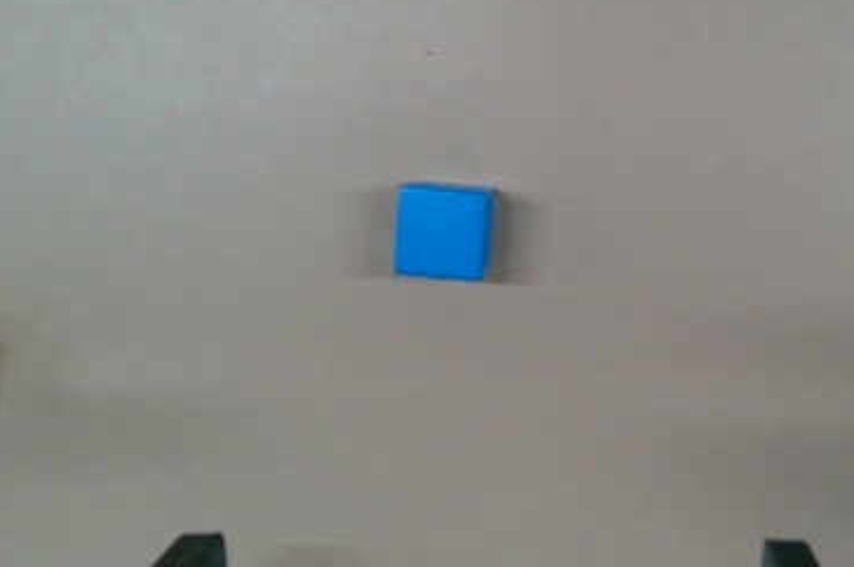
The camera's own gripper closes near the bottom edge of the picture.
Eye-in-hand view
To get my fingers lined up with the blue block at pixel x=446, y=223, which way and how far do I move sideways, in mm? left 50
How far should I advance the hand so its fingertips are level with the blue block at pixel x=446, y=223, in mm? 342
